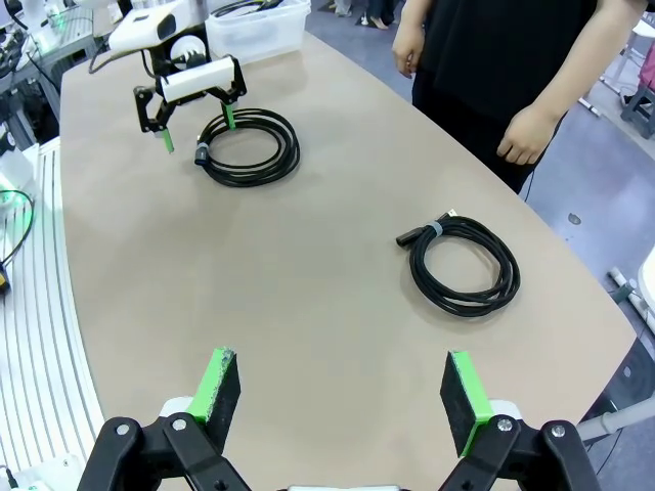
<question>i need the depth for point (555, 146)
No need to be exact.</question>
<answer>Around 7 feet.</answer>
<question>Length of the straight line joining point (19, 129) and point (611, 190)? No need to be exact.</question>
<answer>Around 11 feet.</answer>
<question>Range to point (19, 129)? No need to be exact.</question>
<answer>Around 5 feet.</answer>
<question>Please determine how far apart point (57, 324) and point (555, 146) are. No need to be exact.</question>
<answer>Around 8 feet.</answer>
